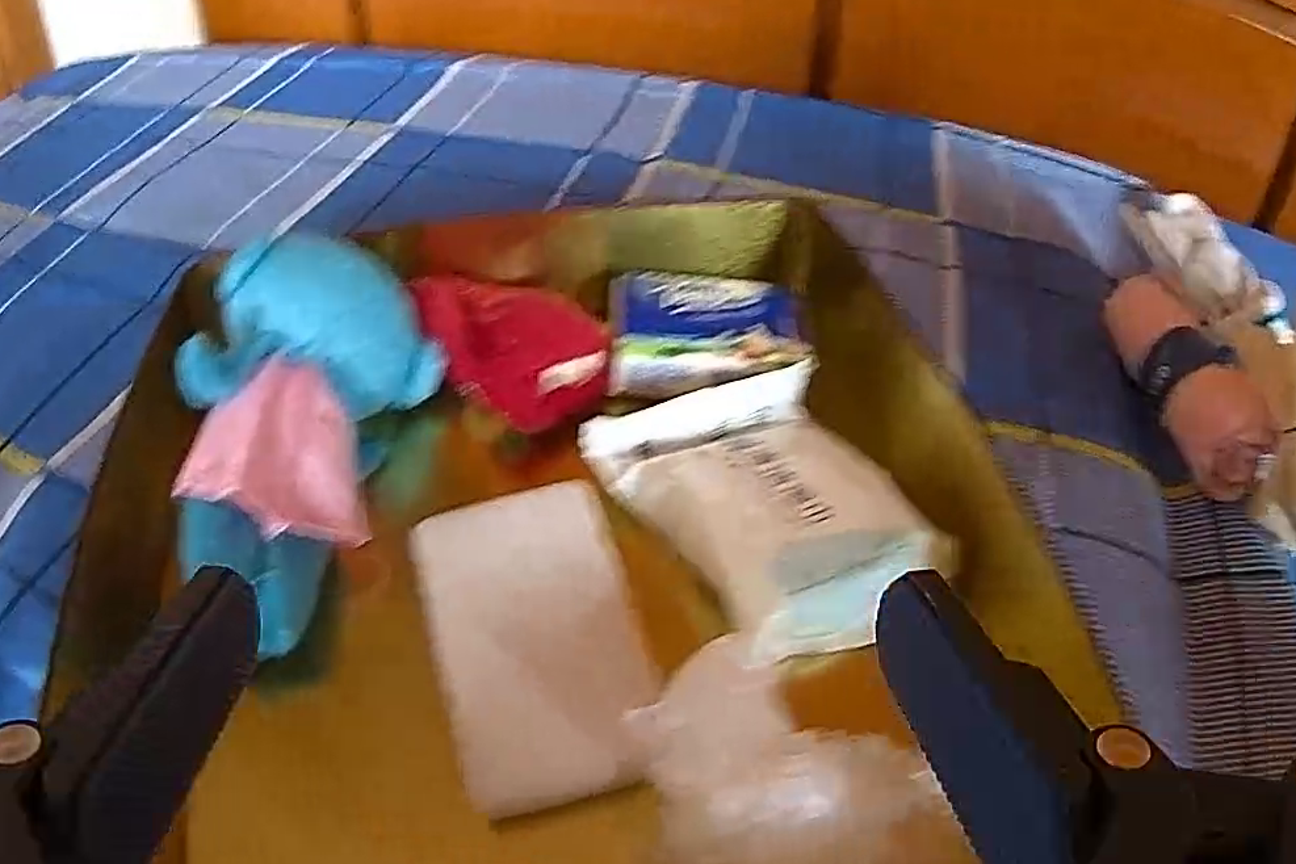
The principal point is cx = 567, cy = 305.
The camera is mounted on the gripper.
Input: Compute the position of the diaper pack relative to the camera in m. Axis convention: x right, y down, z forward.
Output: [0.064, 0.051, 0.245]
